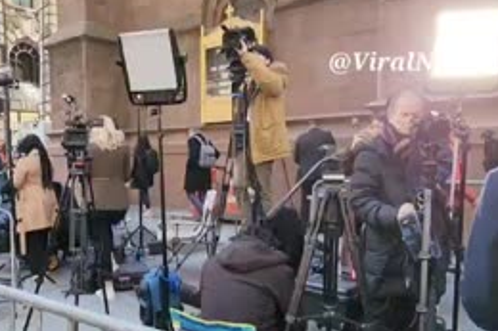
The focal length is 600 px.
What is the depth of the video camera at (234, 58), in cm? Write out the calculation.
Endpoints: (239, 27), (235, 87)
Actual size ≈ 38.5 cm
Size in the image = sqrt((239 - 235)^2 + (87 - 27)^2) = 60 px
Distance = focal length * actual size / size in the image = 600 * 38.5 / 60 = 385.0 cm
